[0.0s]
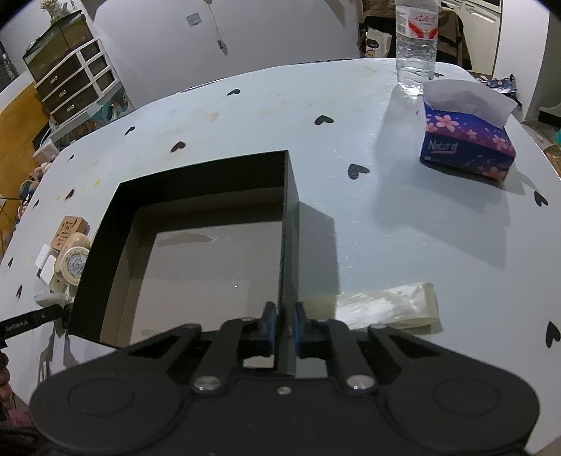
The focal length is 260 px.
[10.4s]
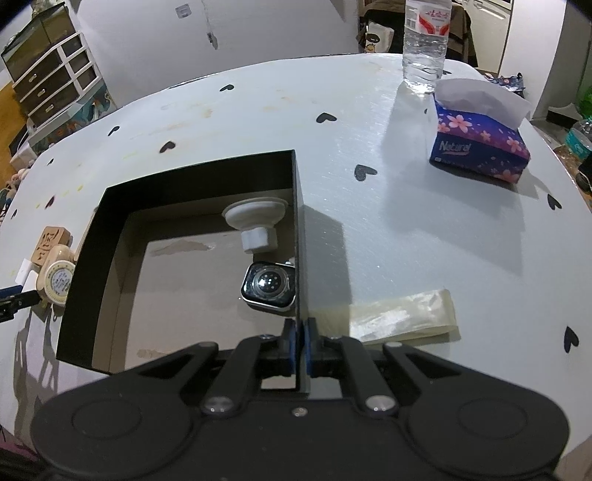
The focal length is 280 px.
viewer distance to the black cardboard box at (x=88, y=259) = 19.7 centimeters.
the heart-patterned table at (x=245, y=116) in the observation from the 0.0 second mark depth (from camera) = 38.6 centimeters.
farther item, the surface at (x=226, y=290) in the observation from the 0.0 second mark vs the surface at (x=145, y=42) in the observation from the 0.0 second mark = The surface at (x=145, y=42) in the observation from the 0.0 second mark.
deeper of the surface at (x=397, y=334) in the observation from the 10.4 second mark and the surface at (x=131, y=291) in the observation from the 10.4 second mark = The surface at (x=131, y=291) in the observation from the 10.4 second mark.
